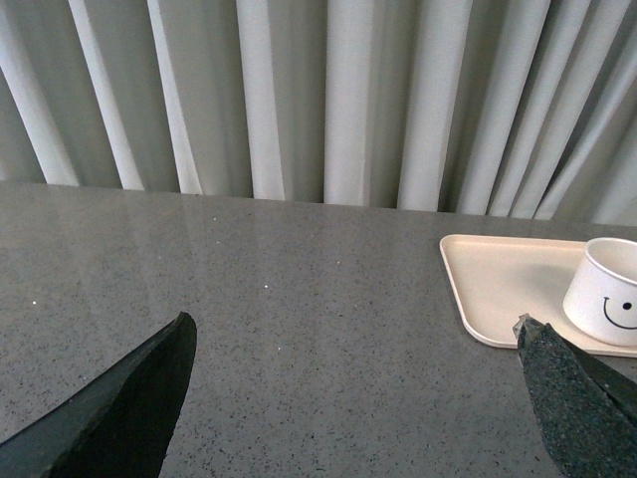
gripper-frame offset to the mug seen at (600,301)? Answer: right by 11.1 in; down by 7.2 in; forward by 9.5 in
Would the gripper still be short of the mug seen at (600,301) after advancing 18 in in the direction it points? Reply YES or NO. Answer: NO
